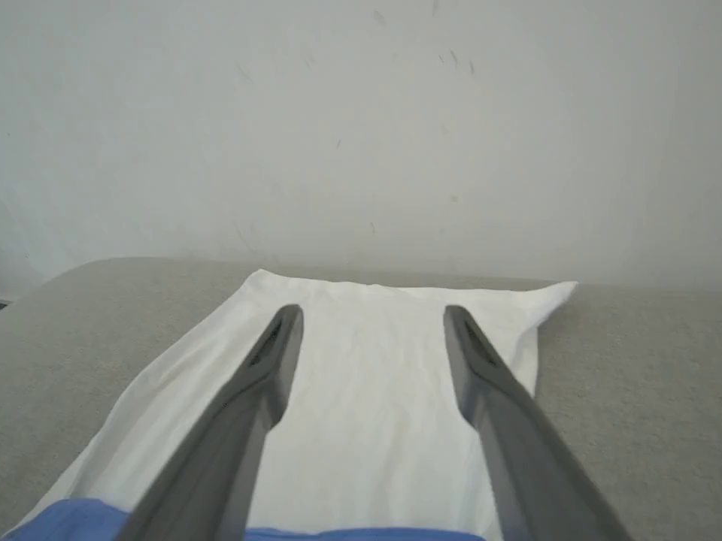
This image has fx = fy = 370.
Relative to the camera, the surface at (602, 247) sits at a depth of 45.1cm.
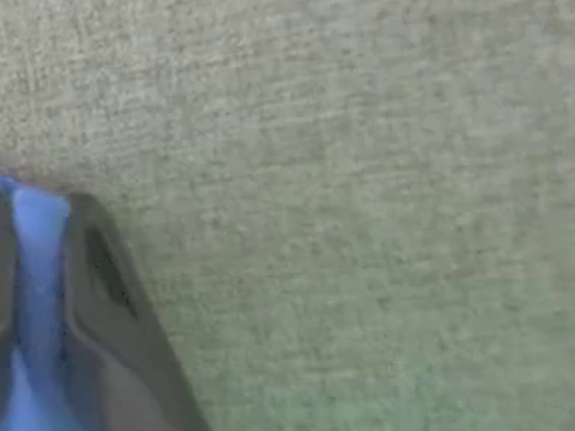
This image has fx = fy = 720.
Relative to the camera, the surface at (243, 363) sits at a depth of 10.4cm.
